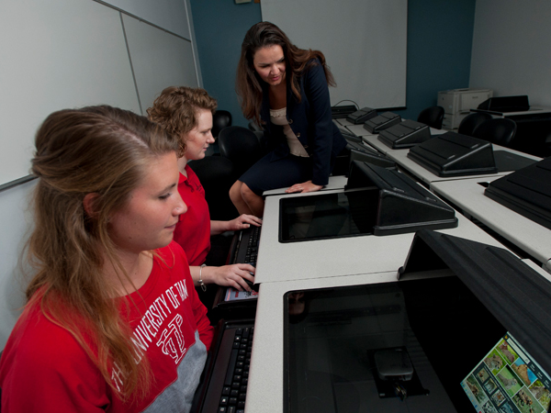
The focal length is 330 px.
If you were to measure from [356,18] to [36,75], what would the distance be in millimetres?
4512

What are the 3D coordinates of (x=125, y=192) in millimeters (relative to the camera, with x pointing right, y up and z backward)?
(-277, 26, -620)

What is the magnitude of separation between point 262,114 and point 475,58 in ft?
15.7

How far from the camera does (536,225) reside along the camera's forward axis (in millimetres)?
992

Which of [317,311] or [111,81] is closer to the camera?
[317,311]

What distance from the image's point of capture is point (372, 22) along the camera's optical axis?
4.83 metres

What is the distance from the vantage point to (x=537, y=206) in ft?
3.37

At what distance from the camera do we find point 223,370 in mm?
755

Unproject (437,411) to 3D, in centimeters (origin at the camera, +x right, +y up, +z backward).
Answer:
(31, -39, -61)

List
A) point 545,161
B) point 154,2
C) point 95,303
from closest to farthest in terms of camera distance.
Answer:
point 95,303 → point 545,161 → point 154,2

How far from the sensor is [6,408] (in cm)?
51

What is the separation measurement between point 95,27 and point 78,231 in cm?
220

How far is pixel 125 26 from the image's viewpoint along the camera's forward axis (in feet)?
8.75

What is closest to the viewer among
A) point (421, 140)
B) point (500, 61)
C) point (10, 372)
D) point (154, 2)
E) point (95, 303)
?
point (10, 372)

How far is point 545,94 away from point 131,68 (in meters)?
4.47

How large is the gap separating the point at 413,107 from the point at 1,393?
583 cm

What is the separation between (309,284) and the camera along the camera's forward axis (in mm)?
854

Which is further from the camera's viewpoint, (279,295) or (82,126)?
(279,295)

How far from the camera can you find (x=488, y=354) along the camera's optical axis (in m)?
0.66

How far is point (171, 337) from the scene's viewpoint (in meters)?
0.78

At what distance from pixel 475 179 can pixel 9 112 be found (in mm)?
2138

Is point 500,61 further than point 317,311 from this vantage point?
Yes

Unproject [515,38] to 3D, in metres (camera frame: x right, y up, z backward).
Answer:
(3.11, 2.18, -4.09)
